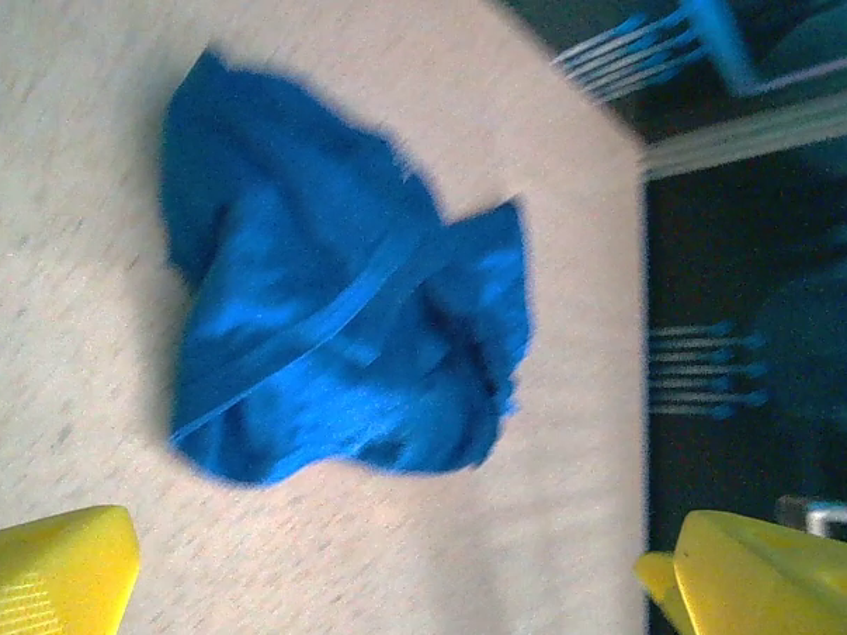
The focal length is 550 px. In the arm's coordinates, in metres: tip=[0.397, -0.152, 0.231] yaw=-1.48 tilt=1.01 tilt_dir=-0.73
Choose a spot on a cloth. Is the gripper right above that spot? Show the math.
Cloth: pixel (358, 326)
Where the gripper would land: (36, 460)
Gap right in the image ≈ 0.123 m
Gap up in the image ≈ 0.066 m
Image right, in the arm's axes = (cos(yaw), sin(yaw)) = (cos(-1.48), sin(-1.48)) = (0.091, -0.996)
Image up, in the arm's axes = (-sin(yaw), cos(yaw)) = (0.996, 0.091)
Move = gap right * image right + gap up * image up = 0.123 * (0.091, -0.996) + 0.066 * (0.996, 0.091) = (0.077, -0.117) m
New position = tip + move = (0.397, -0.152) + (0.077, -0.117) = (0.474, -0.269) m
Length of the move = sqrt(0.077^2 + (-0.117)^2) = 0.140 m
Lined up (within 0.02 m)? 0.140 >= 0.02, so no
